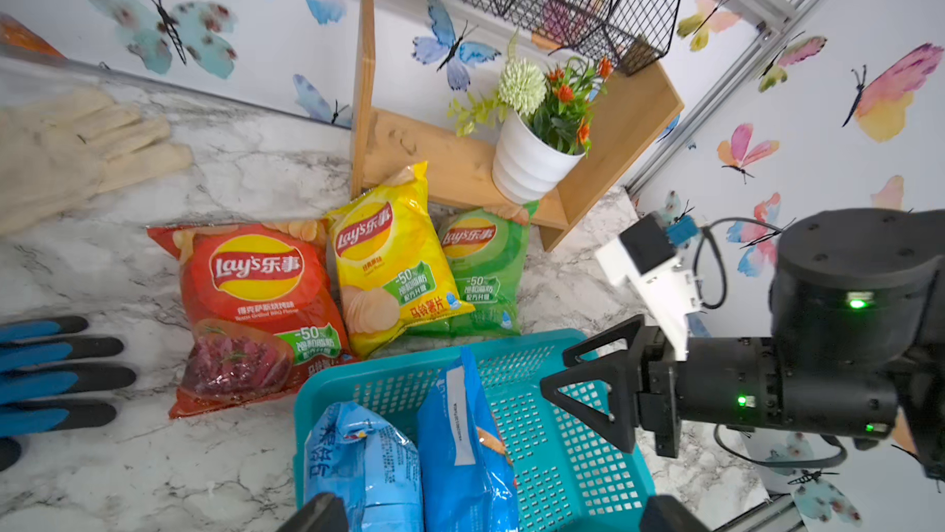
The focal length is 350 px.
How far is the yellow bag seen at (396,278) displaced sideways from the gripper fingers, in centimetres? left by 10.6
If you want to line up with the green chip bag seen at (483,240), is it a left or a right move? left
How much farther forward along the gripper's pointing direction is the yellow bag seen at (396,278) than the fingertips, in centimetres? Digits only. 29.7
In the direction the gripper is pointing, how far off is the green chip bag seen at (483,240), in centimetres? Digits only. 38.8
